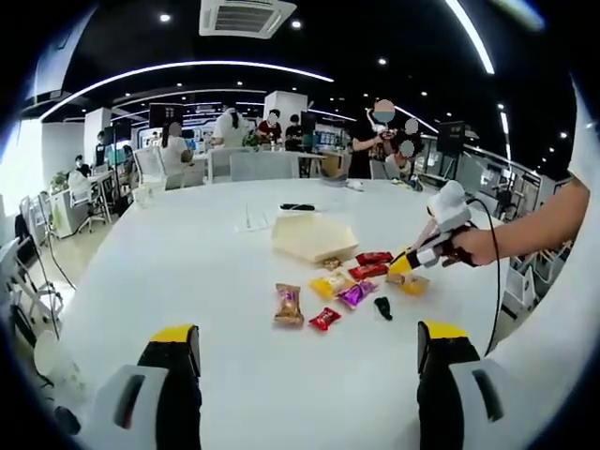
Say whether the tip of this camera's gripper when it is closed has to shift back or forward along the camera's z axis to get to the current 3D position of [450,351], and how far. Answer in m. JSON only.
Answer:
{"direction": "back", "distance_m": 0.065}

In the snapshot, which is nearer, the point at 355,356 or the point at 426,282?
the point at 355,356

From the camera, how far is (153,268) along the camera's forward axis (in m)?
0.327

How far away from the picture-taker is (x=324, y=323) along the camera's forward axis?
10.15 inches

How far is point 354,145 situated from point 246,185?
3.823 feet

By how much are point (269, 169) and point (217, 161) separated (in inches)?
34.87

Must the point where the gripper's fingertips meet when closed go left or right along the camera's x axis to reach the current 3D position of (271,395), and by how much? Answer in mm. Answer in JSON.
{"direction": "left", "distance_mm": 36}

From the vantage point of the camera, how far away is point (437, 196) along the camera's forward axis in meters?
0.282

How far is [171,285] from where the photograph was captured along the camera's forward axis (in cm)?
29.7

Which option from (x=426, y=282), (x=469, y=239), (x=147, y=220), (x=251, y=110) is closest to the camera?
(x=469, y=239)

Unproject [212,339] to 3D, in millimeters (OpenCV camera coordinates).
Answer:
(-127, 147, 222)

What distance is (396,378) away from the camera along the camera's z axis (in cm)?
18.5

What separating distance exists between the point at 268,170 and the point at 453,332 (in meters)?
1.225

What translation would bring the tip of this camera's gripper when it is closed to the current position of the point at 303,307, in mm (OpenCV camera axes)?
(-1, 69, 176)

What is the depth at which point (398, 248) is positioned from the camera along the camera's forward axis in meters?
0.505

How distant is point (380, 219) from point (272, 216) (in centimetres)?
38.8

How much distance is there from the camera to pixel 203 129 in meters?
5.084

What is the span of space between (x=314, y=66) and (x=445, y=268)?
4.820 m

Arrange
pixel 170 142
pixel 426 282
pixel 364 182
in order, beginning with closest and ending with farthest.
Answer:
pixel 426 282, pixel 364 182, pixel 170 142

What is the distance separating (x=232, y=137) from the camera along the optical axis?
6.724ft

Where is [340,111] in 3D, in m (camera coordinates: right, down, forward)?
(1.159, -3.970, 5.526)

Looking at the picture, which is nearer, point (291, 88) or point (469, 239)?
point (469, 239)

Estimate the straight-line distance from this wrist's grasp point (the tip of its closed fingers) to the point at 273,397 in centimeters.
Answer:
14.3

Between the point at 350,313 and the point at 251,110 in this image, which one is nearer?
the point at 350,313

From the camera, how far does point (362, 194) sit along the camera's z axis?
1011 millimetres

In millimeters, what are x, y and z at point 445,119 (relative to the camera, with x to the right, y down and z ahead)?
(4117, -3317, 3996)

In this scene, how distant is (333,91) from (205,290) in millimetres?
6224
